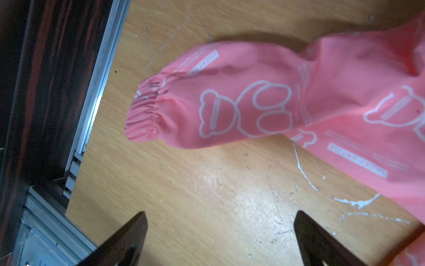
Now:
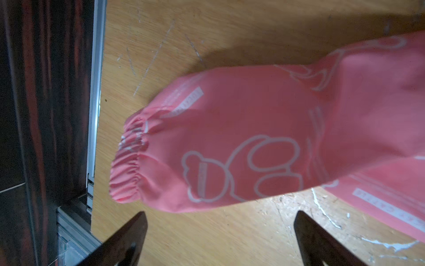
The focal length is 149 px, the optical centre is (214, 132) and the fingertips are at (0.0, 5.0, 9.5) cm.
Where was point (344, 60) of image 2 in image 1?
[322, 40]
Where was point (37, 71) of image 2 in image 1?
[50, 36]
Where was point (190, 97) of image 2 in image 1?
[207, 59]
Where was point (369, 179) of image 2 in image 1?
[337, 135]
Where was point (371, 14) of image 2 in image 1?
[339, 21]
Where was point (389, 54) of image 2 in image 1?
[350, 38]
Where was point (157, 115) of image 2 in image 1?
[175, 74]
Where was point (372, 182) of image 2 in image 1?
[340, 137]
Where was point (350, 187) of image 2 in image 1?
[325, 142]
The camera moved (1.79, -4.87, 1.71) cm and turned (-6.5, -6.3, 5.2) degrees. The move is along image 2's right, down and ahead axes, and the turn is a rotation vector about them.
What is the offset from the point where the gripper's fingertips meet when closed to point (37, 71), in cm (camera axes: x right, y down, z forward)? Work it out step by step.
In image 1: (50, 36)
Lens distortion: small, but non-square pixels can throw off triangulation
Depth by eye ≈ 18.4 cm
Right of the camera ≈ -21.9 cm
Down from the camera ≈ -7.1 cm
Offset = (right, down, depth) - fingertips = (-21.9, -7.1, 18.4) - (0.0, 5.0, 9.5) = (-21.9, -12.1, 8.9) cm
Is that point where the fingertips would close? no
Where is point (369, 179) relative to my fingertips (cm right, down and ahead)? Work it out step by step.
In image 1: (337, 135)
Lens distortion: small
Without the rotation = (337, 135) rotated by (6.5, 6.3, -5.2) degrees = (368, 104)
Disparity in y = 104 - 179 = -75 px
Pixels from centre = 104 - 132 = -28 px
Depth = (focal length * move down - pixels from centre * move ahead) / disparity = (149 * (-4.87) - (-28) * 1.71) / (-75) = (-725.63 - (-47.88)) / (-75) = -677.75 / (-75) = 9.0 cm
Right of the camera ≈ 9.5 cm
Down from the camera ≈ 2.7 cm
Offset = (right, down, depth) - fingertips = (9.5, 2.7, 9.0) - (0.0, 5.0, 9.5) = (9.5, -2.3, -0.5) cm
Is that point where the fingertips would close? no
